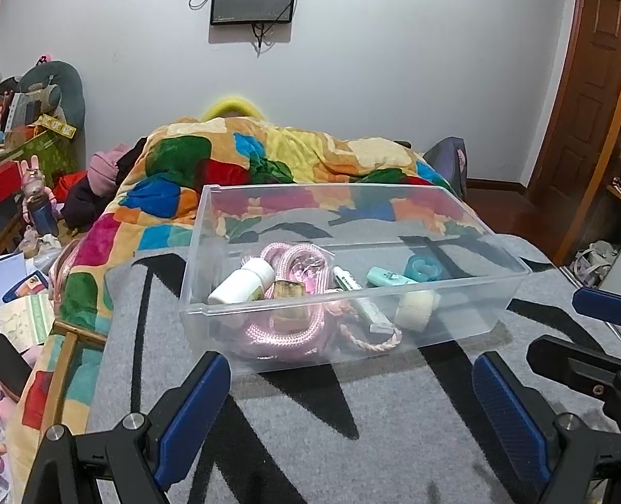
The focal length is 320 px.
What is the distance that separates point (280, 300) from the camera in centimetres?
17.3

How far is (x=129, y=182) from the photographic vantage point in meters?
0.664

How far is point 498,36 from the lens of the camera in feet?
4.573

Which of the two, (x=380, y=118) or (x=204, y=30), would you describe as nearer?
(x=204, y=30)

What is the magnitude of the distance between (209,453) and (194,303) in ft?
0.308

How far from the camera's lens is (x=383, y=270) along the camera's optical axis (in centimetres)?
29.4

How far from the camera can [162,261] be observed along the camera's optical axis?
1.015 feet

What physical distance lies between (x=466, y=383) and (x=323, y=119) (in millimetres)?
1688

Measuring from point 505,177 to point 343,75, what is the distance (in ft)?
4.917

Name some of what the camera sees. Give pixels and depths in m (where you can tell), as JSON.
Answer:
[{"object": "white bottle", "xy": [241, 283], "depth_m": 0.211}, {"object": "pink rope", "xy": [290, 332]}, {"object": "colourful quilt", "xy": [274, 156], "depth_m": 0.835}, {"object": "cream roll", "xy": [417, 308], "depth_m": 0.202}, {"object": "mint case", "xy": [391, 276], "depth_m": 0.285}, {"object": "clear plastic bin", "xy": [228, 223]}]

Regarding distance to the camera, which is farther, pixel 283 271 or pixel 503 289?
pixel 283 271

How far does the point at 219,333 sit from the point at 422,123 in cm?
193.1

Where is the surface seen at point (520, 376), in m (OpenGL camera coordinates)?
(0.172, -0.103, -0.208)

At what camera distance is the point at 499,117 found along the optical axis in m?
1.771

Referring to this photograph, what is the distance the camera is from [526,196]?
6.858 feet

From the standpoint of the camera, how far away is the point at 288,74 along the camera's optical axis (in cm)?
148.4

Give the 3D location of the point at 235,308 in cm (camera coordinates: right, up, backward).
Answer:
(-4.1, -3.0, -16.7)

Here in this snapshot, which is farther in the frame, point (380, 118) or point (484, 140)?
point (484, 140)
